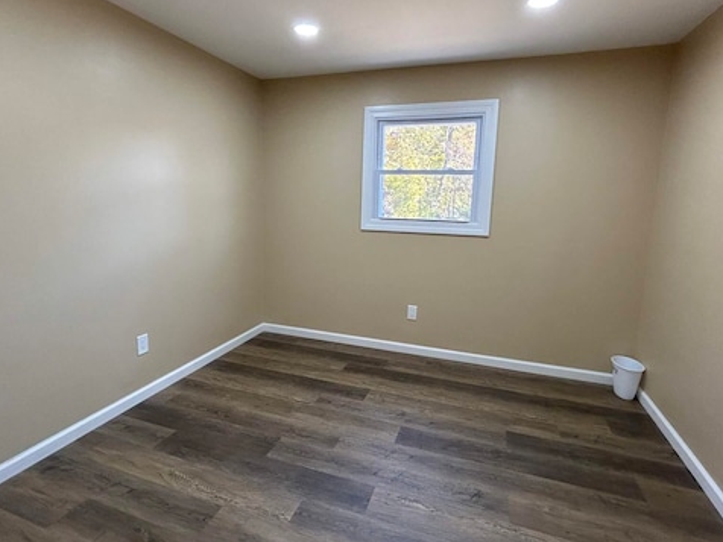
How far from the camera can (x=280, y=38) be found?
8.31ft

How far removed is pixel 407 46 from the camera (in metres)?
2.66

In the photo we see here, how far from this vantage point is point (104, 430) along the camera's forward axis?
229cm

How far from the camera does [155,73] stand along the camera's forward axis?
7.96 ft

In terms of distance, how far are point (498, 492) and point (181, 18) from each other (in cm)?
305

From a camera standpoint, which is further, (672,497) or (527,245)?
(527,245)

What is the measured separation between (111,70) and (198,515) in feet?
7.55

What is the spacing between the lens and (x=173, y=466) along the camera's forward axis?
2027mm

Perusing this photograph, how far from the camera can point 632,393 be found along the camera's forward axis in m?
2.84

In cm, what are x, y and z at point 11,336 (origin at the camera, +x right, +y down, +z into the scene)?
(-164, 30, 185)

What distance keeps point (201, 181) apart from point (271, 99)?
1134 mm

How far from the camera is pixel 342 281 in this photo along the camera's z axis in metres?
3.64

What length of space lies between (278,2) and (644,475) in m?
3.05

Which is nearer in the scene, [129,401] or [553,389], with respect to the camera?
[129,401]

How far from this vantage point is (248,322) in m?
3.74

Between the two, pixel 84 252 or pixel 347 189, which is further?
pixel 347 189

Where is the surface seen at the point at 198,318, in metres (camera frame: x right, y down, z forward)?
(-1.27, 0.36, 3.09)

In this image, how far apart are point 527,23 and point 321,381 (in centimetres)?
266

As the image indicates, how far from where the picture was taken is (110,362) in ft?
7.80

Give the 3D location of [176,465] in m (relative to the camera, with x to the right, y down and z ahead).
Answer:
(-0.93, 0.97, 2.04)

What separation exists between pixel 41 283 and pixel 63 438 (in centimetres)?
84

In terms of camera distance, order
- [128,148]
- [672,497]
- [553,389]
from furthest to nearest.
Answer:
[553,389]
[128,148]
[672,497]

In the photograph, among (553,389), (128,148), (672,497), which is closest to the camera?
(672,497)
